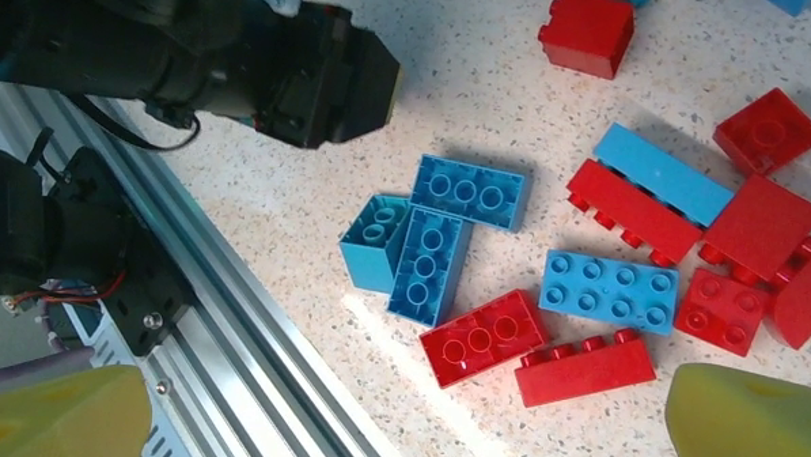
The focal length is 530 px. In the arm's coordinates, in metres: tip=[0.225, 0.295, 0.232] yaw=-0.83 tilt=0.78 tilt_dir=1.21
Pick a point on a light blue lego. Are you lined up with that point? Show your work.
Light blue lego: at (631, 295)
Where the gripper would land if lowered vertically: (571, 337)
Gap right in the picture ≈ 0.033 m
Gap up in the picture ≈ 0.021 m
Picture right, in the arm's axes = (cos(yaw), sin(yaw)) = (cos(-0.83), sin(-0.83)) = (0.675, -0.738)
Picture up, in the arm's axes = (-sin(yaw), cos(yaw)) = (0.738, 0.675)
Move = gap right × picture right + gap up × picture up = 0.033 × (0.675, -0.738) + 0.021 × (0.738, 0.675) = (0.038, -0.010) m
Goal = tip + move = (0.225, 0.295) + (0.038, -0.010) = (0.263, 0.285) m
Length of the move = √(0.038² + (-0.010)²) = 0.039 m
Lined up (within 0.02 m)? 0.039 ≥ 0.02, so no
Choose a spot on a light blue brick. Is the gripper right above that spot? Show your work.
Light blue brick: at (371, 245)
Where the gripper would land if lowered vertically: (571, 337)
Gap right in the picture ≈ -0.107 m
Gap up in the picture ≈ 0.053 m
Picture right, in the arm's axes = (cos(yaw), sin(yaw)) = (cos(-0.83), sin(-0.83)) = (0.675, -0.738)
Picture up, in the arm's axes = (-sin(yaw), cos(yaw)) = (0.738, 0.675)
Move = gap right × picture right + gap up × picture up = -0.107 × (0.675, -0.738) + 0.053 × (0.738, 0.675) = (-0.033, 0.115) m
Goal = tip + move = (0.225, 0.295) + (-0.033, 0.115) = (0.192, 0.410) m
Length of the move = √((-0.033)² + 0.115²) = 0.120 m
Lined up (within 0.02 m)? 0.120 ≥ 0.02, so no
